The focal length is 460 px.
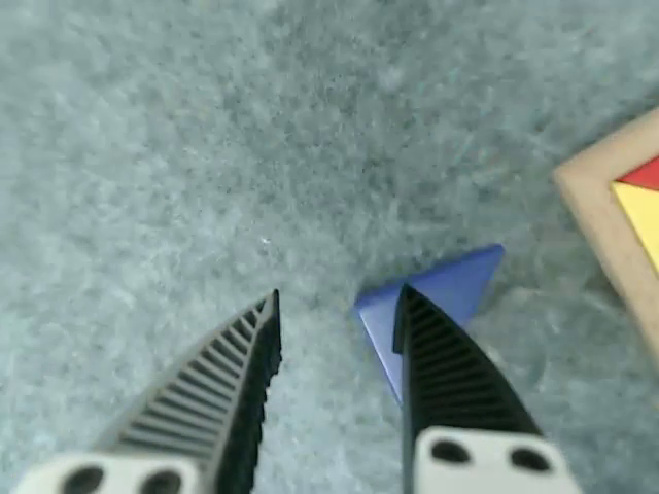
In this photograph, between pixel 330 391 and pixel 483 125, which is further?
pixel 330 391

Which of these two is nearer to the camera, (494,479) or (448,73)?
(494,479)

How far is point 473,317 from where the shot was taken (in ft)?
0.500

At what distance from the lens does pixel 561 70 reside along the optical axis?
0.134 meters

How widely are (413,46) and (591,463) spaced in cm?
15.0

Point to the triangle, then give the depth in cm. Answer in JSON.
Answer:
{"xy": [458, 287], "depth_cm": 14.8}

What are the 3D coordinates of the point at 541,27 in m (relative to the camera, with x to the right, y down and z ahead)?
(0.061, -0.063, 0.133)

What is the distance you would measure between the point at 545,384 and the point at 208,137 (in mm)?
137

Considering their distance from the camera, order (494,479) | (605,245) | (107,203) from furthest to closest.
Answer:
1. (107,203)
2. (605,245)
3. (494,479)

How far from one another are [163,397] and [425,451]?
49mm

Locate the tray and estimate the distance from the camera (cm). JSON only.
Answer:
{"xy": [597, 201], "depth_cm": 13.3}

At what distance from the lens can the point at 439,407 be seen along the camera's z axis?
0.087m

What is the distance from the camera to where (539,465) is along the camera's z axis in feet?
0.244

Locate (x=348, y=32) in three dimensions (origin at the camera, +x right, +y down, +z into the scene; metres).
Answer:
(0.006, -0.064, 0.139)

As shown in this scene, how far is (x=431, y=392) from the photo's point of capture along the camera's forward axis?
0.091 metres

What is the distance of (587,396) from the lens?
0.507ft

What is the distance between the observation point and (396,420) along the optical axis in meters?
0.163

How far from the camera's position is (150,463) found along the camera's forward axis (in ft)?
0.236

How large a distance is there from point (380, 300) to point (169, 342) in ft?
0.252
